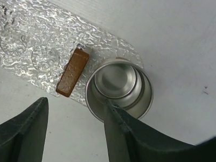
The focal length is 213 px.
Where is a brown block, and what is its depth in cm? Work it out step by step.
Pixel: (72, 72)
Endpoints: (60, 94), (83, 51)
Apparent size = √((83 - 60)² + (94 - 51)²) = 49 px
True size ≈ 5.9 cm
Distance = focal length · true size / apparent size = 213 · 5.9 / 49 = 25.6 cm
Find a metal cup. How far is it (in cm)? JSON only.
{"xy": [119, 89], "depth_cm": 32.6}
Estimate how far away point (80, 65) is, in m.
0.245
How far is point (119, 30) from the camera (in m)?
0.312
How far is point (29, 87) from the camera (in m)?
0.345
